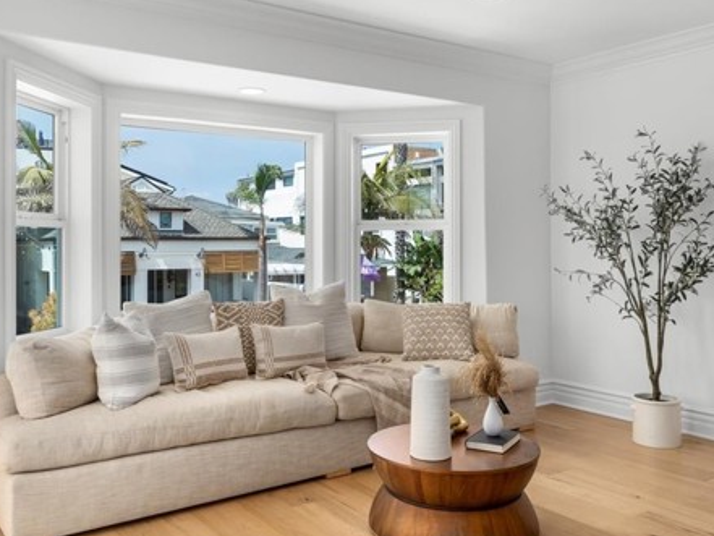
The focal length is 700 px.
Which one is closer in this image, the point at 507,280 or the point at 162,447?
the point at 162,447

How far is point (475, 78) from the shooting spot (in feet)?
16.4

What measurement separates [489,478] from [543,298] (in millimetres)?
2924

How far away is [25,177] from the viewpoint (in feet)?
12.3

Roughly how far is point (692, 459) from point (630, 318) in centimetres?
107

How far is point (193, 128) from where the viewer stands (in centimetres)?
474

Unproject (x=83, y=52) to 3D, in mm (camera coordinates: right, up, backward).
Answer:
(-1407, 1107, -3536)

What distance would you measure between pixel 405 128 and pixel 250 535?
325 cm

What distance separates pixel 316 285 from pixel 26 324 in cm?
211

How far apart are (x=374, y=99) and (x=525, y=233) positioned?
4.97ft

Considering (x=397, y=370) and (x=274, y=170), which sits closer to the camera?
(x=397, y=370)

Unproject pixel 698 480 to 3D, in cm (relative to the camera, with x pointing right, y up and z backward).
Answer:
(176, -109, -366)

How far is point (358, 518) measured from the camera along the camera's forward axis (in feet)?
10.2

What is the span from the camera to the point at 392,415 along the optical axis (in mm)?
3799

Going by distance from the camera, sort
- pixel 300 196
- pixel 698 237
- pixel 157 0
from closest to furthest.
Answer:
1. pixel 157 0
2. pixel 698 237
3. pixel 300 196

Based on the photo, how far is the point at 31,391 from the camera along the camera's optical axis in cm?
294

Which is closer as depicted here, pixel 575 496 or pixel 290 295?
pixel 575 496

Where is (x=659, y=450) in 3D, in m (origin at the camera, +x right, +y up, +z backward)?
(1.78, -1.07, -4.16)

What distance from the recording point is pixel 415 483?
2.70 meters

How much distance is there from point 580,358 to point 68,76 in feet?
12.9

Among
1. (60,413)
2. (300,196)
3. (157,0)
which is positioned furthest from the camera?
(300,196)

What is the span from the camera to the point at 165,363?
3.63 m

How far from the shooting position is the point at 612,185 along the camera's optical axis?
494 centimetres
